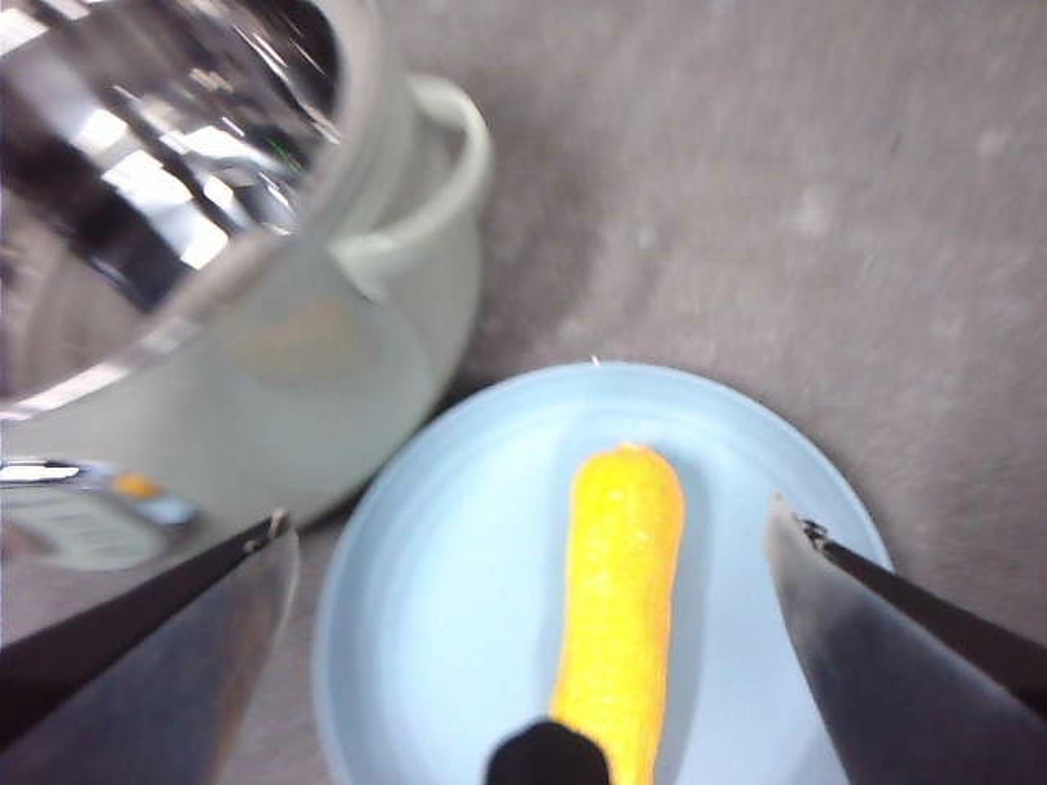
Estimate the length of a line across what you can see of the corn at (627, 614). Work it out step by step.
Actual size ≈ 3.5 cm
Edge pixels: (566, 608), (671, 619)
Apparent size = sqrt((671 - 566)^2 + (619 - 608)^2) = 106 px
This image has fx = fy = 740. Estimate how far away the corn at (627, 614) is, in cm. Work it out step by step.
Distance = focal length * actual size / apparent size = 740 * 3.5 / 106 = 24.4 cm
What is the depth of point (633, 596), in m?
0.24
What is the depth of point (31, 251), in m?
0.33
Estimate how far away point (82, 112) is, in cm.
32.3
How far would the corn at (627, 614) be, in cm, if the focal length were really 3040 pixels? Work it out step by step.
Distance = focal length * actual size / apparent size = 3040 * 3.5 / 106 = 100.4 cm
